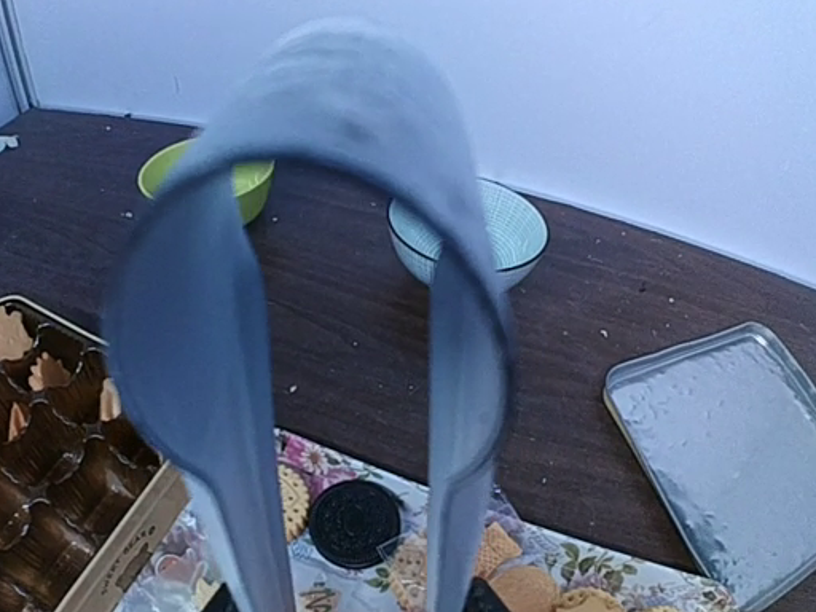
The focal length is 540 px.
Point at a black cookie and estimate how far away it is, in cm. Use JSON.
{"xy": [357, 525], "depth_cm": 25.5}
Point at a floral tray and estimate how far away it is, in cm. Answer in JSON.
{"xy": [309, 453], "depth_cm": 28.4}
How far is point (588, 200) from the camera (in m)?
0.497
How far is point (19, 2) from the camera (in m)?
0.578
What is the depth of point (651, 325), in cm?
37.0
